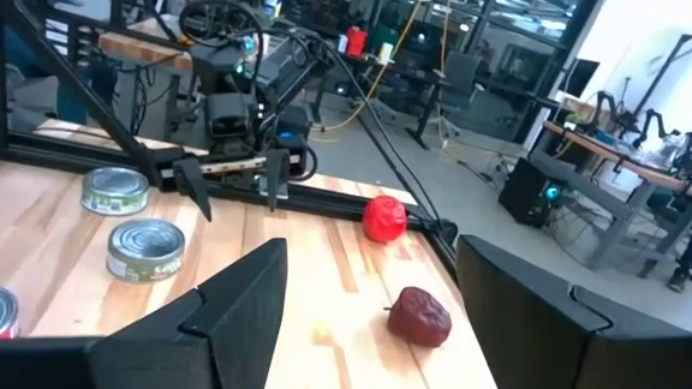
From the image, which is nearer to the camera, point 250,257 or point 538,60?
point 250,257

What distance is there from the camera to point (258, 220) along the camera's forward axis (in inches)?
25.20

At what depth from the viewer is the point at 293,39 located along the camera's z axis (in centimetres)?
66.8

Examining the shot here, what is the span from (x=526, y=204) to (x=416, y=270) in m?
3.15

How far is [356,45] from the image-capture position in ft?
12.13

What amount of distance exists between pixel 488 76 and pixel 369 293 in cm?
525.9

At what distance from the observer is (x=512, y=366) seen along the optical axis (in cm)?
8.0

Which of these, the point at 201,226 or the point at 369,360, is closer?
the point at 369,360

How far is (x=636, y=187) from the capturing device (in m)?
2.88

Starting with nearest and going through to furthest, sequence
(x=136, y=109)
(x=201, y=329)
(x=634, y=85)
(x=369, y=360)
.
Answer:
(x=201, y=329) → (x=369, y=360) → (x=136, y=109) → (x=634, y=85)

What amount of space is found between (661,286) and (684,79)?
6.370 ft

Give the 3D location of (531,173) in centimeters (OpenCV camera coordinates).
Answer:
(164.0, -18.7, 345.8)

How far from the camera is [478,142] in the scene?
5499 millimetres

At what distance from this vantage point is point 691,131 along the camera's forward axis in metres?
2.99

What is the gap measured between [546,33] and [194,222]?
554.3cm

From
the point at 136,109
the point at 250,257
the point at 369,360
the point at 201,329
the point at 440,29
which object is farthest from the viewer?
the point at 440,29

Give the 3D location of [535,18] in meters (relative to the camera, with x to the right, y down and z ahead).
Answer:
(2.366, -2.204, 4.856)

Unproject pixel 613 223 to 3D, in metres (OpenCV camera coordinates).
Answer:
(2.033, 0.223, 2.965)

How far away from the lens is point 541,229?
343.6 centimetres

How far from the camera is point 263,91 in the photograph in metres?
0.54

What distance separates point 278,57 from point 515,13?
518.1 centimetres

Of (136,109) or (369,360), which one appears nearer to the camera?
(369,360)

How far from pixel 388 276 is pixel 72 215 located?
1.478 feet
